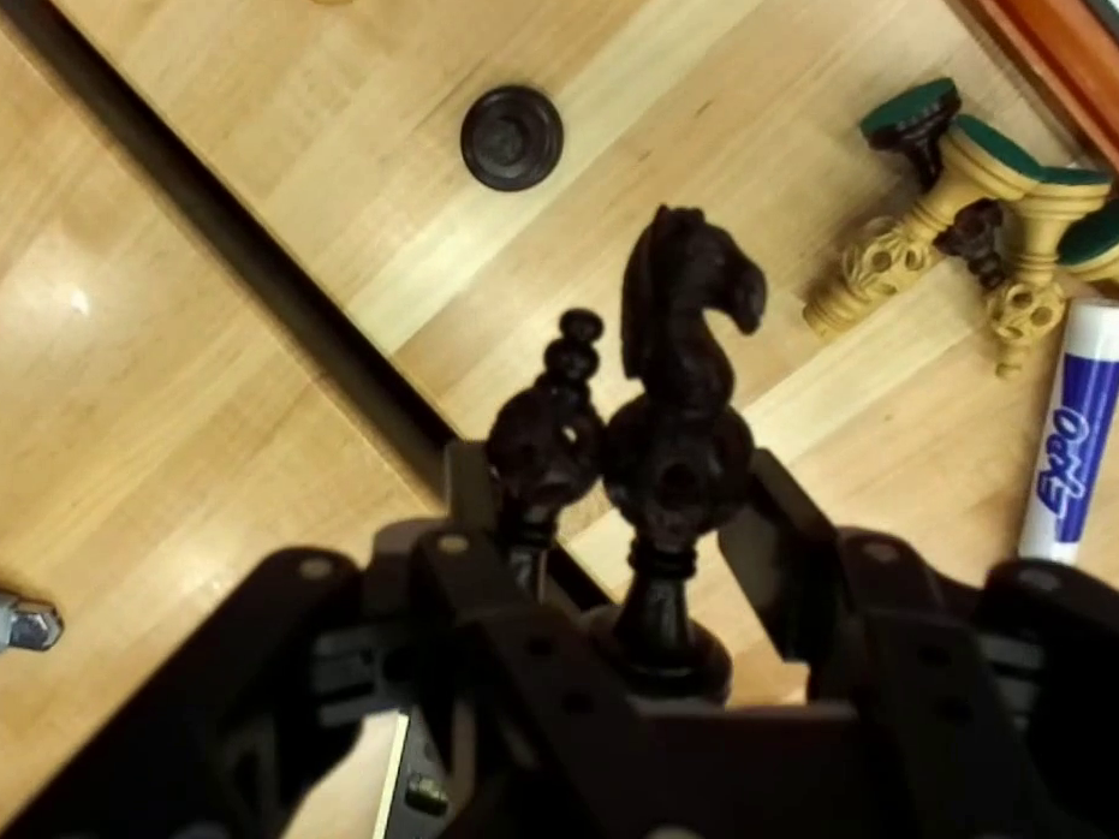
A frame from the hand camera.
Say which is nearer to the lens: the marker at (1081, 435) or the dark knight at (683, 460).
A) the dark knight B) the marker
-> A)
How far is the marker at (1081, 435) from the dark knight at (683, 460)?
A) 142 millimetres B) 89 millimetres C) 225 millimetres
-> C)
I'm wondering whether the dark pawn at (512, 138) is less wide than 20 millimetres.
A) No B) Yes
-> A)
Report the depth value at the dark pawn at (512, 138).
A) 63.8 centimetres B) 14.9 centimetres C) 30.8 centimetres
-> C)
